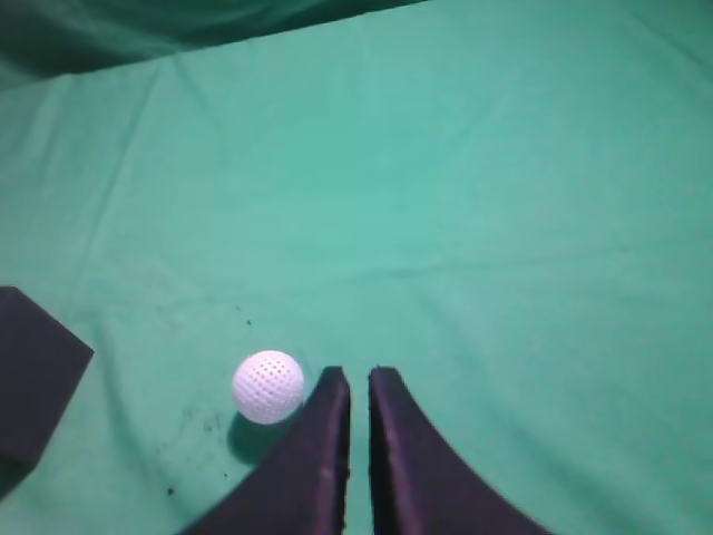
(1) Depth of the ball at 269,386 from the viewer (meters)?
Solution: 0.290m
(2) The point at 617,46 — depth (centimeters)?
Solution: 46.5cm
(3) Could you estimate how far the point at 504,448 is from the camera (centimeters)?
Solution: 28.1cm
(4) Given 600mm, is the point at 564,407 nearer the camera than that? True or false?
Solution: True
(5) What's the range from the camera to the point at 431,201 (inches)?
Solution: 15.7in
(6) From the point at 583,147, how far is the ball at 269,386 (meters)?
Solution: 0.279m
